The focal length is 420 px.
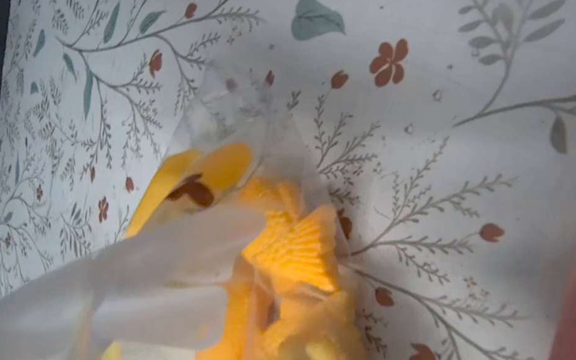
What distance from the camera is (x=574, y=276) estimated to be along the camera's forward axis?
3.95 inches

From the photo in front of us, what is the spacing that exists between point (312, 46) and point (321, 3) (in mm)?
17

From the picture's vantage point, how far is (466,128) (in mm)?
129

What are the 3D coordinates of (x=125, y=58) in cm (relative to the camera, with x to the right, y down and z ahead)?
(-10.6, -7.4, 30.4)

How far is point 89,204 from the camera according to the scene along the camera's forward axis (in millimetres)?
324

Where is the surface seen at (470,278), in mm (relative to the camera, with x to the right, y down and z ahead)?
(57, 29, 122)

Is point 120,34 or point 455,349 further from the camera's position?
point 120,34

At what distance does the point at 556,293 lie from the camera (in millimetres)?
105

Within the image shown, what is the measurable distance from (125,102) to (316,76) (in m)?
0.169

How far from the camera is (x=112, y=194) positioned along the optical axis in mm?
300

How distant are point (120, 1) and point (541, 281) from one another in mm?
312

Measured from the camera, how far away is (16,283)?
42.5 centimetres

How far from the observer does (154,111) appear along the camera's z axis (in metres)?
0.270

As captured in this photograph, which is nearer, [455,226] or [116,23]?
[455,226]

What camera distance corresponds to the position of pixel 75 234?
0.337 meters

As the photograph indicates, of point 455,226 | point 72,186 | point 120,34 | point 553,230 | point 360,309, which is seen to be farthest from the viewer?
point 72,186

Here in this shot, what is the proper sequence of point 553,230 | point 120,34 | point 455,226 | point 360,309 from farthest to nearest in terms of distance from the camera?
point 120,34 → point 360,309 → point 455,226 → point 553,230

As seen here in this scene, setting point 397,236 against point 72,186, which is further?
point 72,186

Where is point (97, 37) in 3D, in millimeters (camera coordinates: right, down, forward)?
(-138, -97, 339)

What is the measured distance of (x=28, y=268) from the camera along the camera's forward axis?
40.5cm

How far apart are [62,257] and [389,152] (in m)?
0.302

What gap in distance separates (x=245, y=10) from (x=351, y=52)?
74 mm

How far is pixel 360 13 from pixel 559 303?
4.72 inches
